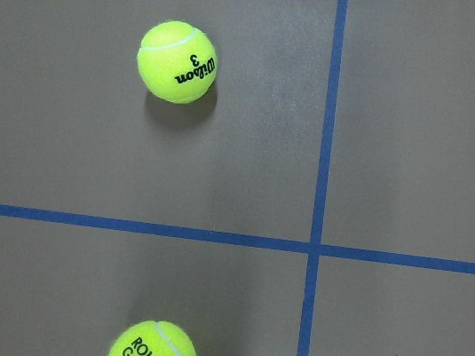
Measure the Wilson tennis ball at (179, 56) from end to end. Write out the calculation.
True size ~ 6.6 cm
Opposite edges: (159, 97), (194, 27)
Apparent size = sqrt((194 - 159)**2 + (97 - 27)**2) = 78 px
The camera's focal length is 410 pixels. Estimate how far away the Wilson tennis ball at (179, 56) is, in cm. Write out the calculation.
Distance = focal length * true size / apparent size = 410 * 6.6 / 78 = 34.7 cm
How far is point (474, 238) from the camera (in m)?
0.380
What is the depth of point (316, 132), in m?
0.395
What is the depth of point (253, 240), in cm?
37.9
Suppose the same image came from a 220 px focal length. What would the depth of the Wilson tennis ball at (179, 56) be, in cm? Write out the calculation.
Distance = focal length * true size / apparent size = 220 * 6.6 / 78 = 18.6 cm
